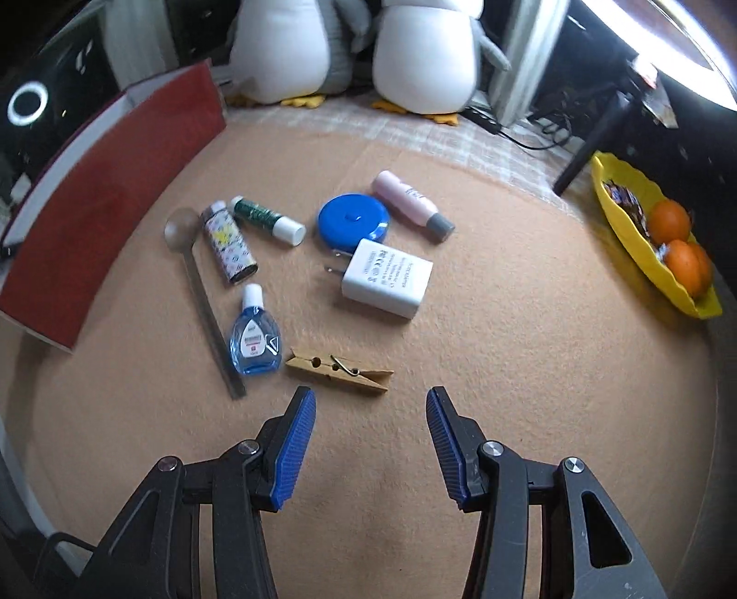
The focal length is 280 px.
Prompt: What's the range from the camera to the white charger at column 387, row 277? Roughly is fine. Use a full sentence.
Response: The camera sees the white charger at column 387, row 277 at a depth of 164 mm.

Prompt: camera distance: the point at column 276, row 354 less than the ruler-like spoon at column 202, row 290?
Response: yes

Prompt: So how far away from us is the patterned lighter at column 228, row 249 in this picture? Roughly is fine. Use a full sentence.
Response: Measured from the camera, the patterned lighter at column 228, row 249 is 183 mm away.

Prompt: How much distance separates the camera from the wooden clothespin at column 338, row 368? Roughly is fine. Use a full sentence.
Response: In this image, the depth of the wooden clothespin at column 338, row 368 is roughly 156 mm.

Prompt: Relative to the camera, is the blue eye-drop bottle at column 254, row 338 farther off than the point at column 207, row 195?
Response: no

Prompt: Range to the blue tape measure at column 353, row 224? Roughly is fine. Use a full sentence.
Response: The camera is separated from the blue tape measure at column 353, row 224 by 189 mm.

Prompt: Give the 3D distance separating the ruler-like spoon at column 202, row 290 and the green tube at column 267, row 220. Roughly is fine. Use a full sentence.
Response: Measured in 3D, the distance from the ruler-like spoon at column 202, row 290 to the green tube at column 267, row 220 is 70 mm.

Prompt: If I drew a straight line from the pink tube at column 412, row 205 to the blue eye-drop bottle at column 254, row 338, how long would it be? Roughly is fine. Use a full sentence.
Response: The distance separating the pink tube at column 412, row 205 and the blue eye-drop bottle at column 254, row 338 is roughly 142 mm.

